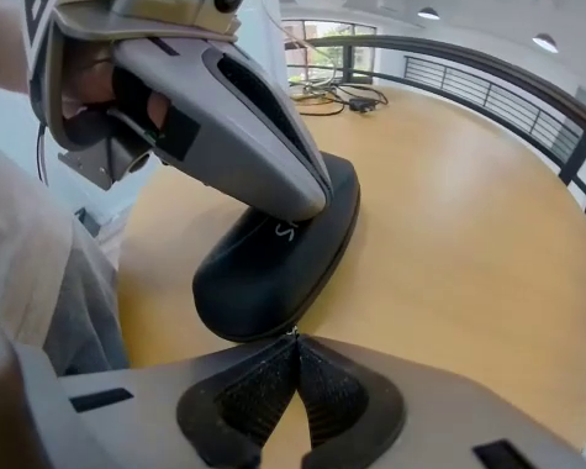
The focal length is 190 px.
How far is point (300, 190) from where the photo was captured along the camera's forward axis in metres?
0.072

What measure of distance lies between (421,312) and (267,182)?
0.135m

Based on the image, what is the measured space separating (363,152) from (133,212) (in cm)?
34.0

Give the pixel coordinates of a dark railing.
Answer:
(542, 104)

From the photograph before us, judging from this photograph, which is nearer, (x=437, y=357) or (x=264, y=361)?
(x=264, y=361)

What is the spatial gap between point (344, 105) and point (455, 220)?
37.5 cm

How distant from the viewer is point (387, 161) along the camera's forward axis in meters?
0.230

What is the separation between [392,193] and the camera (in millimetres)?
190

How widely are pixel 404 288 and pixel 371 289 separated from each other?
2.6 centimetres

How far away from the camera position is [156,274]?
15.4 cm

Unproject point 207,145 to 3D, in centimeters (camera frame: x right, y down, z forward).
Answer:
(-2.8, -2.9, 5.5)

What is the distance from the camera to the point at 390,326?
0.110 m

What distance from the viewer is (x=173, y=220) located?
19.7 cm

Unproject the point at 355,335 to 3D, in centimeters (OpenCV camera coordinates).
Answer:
(4.2, 6.7, 11.0)

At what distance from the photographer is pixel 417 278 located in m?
0.129

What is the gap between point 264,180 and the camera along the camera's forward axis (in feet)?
0.220

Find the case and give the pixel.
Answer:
(269, 275)

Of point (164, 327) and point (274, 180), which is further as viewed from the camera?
point (164, 327)
